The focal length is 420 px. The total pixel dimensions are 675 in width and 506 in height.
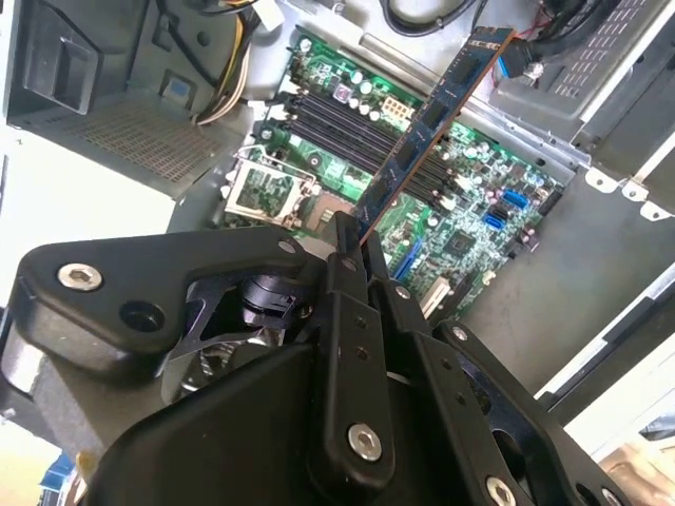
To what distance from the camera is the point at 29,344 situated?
0.218 feet

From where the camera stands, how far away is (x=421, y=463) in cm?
7.1

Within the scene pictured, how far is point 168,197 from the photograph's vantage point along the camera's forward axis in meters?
0.209

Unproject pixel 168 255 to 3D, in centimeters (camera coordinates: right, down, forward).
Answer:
(-3.5, 0.1, 8.7)

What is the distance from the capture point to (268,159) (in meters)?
0.331

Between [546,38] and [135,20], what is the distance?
28.0cm

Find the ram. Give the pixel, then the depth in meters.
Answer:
(431, 111), 0.144 meters

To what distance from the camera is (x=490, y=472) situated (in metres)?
0.066

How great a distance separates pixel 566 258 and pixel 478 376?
0.254 m

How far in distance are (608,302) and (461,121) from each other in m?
0.168

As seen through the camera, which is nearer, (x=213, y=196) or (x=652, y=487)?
(x=213, y=196)

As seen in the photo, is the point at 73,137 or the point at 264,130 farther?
the point at 264,130

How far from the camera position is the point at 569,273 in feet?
1.001

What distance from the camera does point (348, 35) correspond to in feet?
0.997

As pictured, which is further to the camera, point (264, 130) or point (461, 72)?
point (264, 130)

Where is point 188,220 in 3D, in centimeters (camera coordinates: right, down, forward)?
(-9.6, -2.0, 26.9)

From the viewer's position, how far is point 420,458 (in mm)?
72

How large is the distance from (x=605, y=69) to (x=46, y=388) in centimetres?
24.3

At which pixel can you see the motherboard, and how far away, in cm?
[475,221], 36.0 cm
